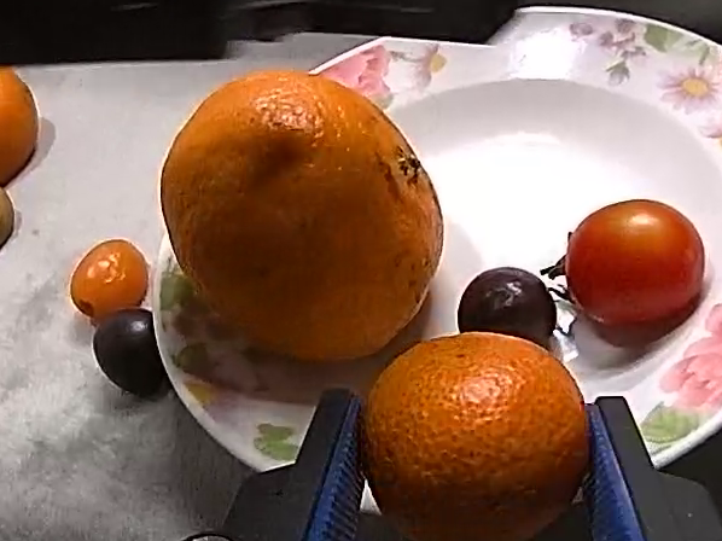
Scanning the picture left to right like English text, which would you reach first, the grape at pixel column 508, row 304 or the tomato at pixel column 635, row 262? The grape
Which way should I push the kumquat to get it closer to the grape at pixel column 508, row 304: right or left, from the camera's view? Right
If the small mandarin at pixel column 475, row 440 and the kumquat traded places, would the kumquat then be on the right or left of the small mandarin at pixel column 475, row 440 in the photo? Right
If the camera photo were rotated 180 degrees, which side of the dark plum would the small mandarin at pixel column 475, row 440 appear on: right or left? Left
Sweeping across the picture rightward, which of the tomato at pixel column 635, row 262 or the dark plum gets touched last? The tomato
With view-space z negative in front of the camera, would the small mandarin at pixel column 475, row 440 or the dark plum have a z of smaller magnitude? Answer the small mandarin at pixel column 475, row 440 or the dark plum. The small mandarin
